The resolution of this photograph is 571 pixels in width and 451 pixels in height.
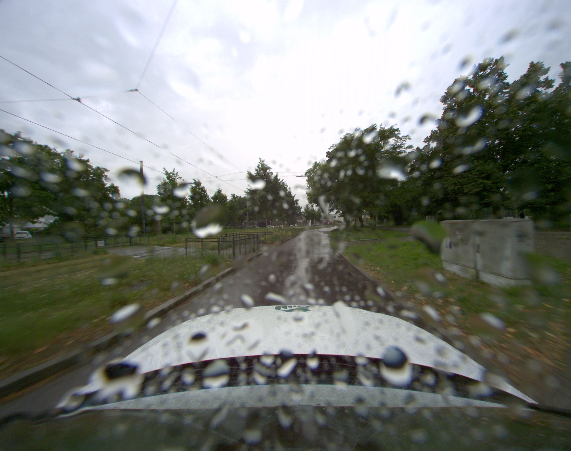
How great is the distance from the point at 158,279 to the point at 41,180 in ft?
93.5

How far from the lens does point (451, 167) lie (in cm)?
2036

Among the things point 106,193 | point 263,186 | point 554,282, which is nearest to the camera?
point 554,282

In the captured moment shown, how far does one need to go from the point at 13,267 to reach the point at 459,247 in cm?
1540

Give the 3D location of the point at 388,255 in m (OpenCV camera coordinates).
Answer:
(3.71, 1.16, 8.01)

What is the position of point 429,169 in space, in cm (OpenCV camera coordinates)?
(1319, -513, 2015)

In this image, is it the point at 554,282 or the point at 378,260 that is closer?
the point at 554,282

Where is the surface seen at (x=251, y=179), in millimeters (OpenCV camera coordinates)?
(-3587, -4225, 20409)

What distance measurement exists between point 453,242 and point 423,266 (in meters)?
1.12

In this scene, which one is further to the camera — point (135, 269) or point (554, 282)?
point (135, 269)

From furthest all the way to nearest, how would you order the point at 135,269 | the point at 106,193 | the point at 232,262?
the point at 106,193 > the point at 232,262 > the point at 135,269

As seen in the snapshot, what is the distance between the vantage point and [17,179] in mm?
17710

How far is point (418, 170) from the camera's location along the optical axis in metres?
23.8

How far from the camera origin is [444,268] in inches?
232

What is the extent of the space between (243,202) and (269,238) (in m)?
62.3

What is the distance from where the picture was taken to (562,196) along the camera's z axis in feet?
59.8

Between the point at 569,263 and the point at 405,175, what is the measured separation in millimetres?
18440

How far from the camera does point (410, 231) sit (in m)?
21.0

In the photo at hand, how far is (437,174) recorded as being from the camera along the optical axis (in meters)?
20.0

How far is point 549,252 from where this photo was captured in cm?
666

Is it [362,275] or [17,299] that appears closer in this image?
[17,299]

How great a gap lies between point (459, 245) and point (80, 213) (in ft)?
118

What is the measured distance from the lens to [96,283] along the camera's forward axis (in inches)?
189
